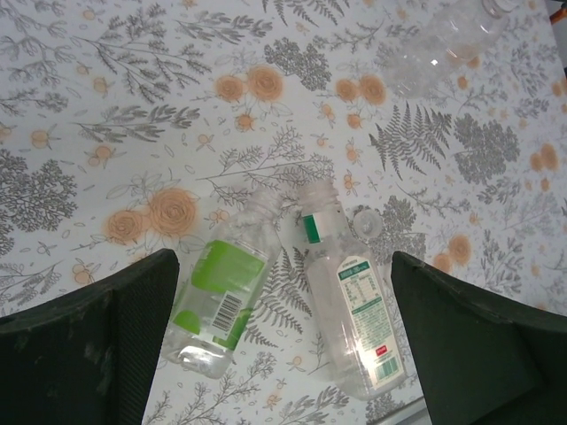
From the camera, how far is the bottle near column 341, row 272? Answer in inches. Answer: 12in
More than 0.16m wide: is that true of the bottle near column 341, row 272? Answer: Nope
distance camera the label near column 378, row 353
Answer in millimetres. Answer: 308mm
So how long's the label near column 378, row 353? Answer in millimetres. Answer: 115mm
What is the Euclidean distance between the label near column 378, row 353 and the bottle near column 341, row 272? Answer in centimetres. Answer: 8cm
